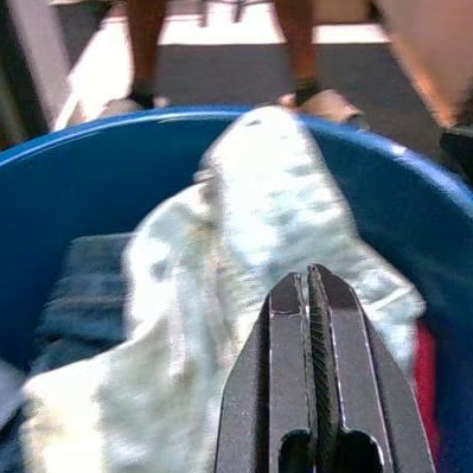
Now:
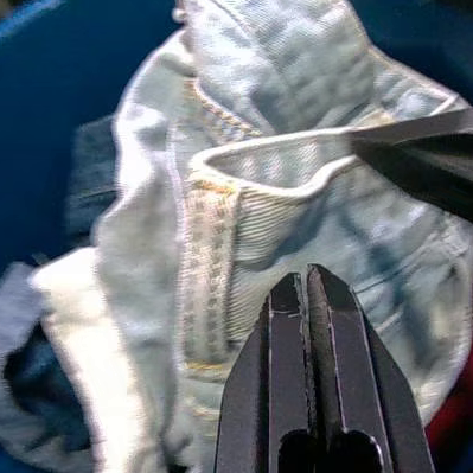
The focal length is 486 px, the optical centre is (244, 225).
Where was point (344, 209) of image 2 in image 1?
hidden
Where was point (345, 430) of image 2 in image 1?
on the gripper
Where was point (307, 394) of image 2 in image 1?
on the gripper
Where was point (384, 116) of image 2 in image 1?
hidden
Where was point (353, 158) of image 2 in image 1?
hidden
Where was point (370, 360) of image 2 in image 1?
on the gripper
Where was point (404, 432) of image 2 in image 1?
on the gripper
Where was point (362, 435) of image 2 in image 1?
on the gripper
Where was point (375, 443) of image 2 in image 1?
on the gripper
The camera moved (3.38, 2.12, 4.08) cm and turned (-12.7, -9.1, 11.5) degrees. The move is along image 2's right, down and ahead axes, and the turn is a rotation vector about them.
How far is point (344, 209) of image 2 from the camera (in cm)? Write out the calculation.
In image 1: hidden, so can't triangulate
Depth: about 14.8 cm
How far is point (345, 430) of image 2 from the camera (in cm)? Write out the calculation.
In image 1: it moves with the camera, so can't triangulate
Depth: about 6.8 cm
